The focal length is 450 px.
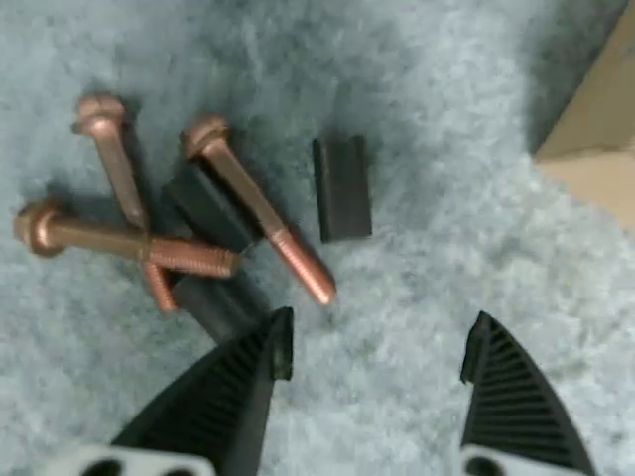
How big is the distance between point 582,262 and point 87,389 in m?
0.18

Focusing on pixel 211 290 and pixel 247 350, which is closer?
pixel 247 350

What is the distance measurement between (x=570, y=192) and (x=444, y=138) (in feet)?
0.16

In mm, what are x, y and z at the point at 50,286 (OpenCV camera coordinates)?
(-98, 17, 158)

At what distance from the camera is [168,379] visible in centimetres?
16.1

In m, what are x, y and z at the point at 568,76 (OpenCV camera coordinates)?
(0.083, -0.057, 0.157)

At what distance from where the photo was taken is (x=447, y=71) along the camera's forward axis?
0.16 metres

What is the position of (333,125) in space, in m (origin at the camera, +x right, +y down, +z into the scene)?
(0.002, -0.040, 0.156)

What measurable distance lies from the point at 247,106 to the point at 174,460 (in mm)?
117

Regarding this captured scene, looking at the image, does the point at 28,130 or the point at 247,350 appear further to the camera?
the point at 28,130

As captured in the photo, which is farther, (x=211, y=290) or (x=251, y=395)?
(x=211, y=290)

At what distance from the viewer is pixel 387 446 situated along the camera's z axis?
0.16 metres

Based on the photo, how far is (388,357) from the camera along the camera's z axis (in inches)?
6.35

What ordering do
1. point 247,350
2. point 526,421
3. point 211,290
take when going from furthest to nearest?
point 211,290, point 247,350, point 526,421

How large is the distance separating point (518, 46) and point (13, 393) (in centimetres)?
21.7

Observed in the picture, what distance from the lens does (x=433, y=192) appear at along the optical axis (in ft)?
0.52

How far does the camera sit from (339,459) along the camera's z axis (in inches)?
6.42

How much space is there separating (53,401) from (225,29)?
14.5 cm

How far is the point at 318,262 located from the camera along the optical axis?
0.16m

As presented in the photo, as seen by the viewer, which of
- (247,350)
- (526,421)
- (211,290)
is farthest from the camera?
(211,290)

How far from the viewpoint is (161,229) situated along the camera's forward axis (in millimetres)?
158

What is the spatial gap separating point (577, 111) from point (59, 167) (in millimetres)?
174

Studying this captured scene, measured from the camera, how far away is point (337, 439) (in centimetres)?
16.3
